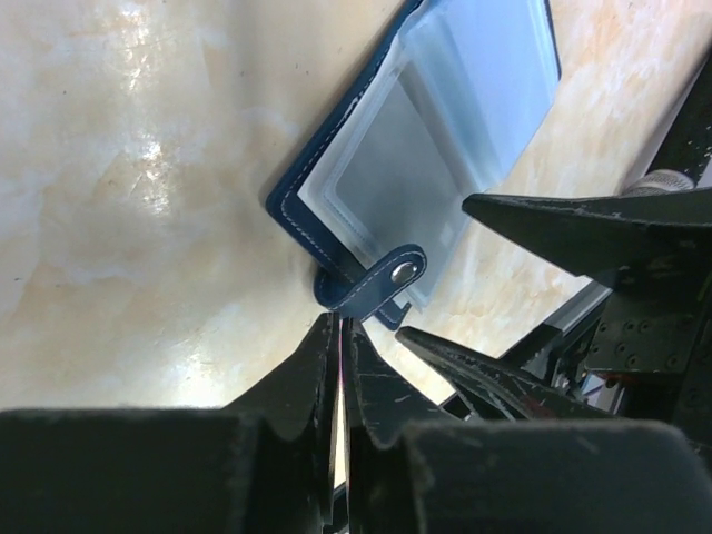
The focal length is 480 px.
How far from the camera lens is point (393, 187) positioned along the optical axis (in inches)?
7.15

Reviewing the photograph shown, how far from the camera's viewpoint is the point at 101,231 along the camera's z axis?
0.116m

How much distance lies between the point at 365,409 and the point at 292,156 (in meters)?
0.095

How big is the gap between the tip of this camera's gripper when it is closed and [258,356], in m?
0.038

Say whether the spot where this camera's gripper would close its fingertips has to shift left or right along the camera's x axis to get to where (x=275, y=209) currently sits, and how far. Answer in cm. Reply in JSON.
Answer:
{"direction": "left", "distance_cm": 1.9}

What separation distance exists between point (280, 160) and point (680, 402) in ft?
0.484

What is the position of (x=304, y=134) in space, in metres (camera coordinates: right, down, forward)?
(-0.016, -0.042, 0.151)

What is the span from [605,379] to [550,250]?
0.058 metres

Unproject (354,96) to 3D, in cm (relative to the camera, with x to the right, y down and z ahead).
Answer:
(-0.1, -5.5, 15.5)

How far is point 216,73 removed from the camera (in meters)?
0.123

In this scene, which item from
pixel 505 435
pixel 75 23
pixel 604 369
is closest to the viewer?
pixel 505 435

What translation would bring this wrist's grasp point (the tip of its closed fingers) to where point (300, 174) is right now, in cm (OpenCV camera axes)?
(-1.1, -4.8, 0.0)

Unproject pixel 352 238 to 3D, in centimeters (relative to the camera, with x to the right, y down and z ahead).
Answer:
(-0.2, -1.0, 17.4)

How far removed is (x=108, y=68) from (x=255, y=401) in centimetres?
8.1

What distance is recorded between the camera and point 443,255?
0.225m

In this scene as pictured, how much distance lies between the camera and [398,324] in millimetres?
221

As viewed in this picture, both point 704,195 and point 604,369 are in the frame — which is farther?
point 604,369

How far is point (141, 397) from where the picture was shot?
141 mm

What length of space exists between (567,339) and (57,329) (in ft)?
1.375

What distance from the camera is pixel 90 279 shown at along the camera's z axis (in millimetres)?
118

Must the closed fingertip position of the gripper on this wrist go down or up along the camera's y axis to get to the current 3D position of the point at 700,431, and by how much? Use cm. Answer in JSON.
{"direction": "down", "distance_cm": 2.9}

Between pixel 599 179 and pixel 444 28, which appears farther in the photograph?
pixel 599 179

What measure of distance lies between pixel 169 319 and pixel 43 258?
1.55 inches

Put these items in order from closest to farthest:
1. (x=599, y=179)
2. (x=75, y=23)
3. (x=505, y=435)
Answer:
1. (x=505, y=435)
2. (x=75, y=23)
3. (x=599, y=179)

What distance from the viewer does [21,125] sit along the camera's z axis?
0.096 meters

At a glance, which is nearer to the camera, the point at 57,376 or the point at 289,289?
the point at 57,376

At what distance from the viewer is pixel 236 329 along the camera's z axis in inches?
6.25
